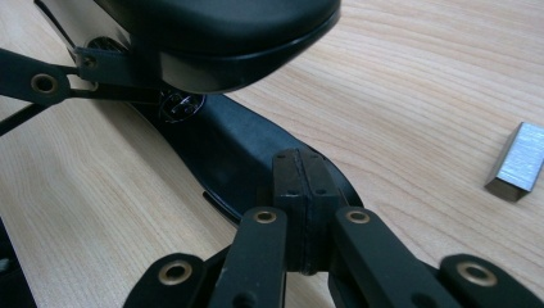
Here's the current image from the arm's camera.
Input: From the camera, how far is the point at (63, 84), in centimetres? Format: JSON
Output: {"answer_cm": 7.7}
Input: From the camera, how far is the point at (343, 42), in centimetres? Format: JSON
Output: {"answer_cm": 18.8}
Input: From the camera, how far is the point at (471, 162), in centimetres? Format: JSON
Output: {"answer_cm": 12.9}
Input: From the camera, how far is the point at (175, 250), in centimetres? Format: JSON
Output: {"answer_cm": 12.6}
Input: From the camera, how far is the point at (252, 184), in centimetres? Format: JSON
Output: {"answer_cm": 11.5}
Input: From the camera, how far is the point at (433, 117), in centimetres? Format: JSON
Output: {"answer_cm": 14.5}
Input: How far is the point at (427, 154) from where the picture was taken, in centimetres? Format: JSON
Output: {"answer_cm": 13.4}
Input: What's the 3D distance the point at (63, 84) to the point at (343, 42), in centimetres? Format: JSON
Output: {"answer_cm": 16.3}
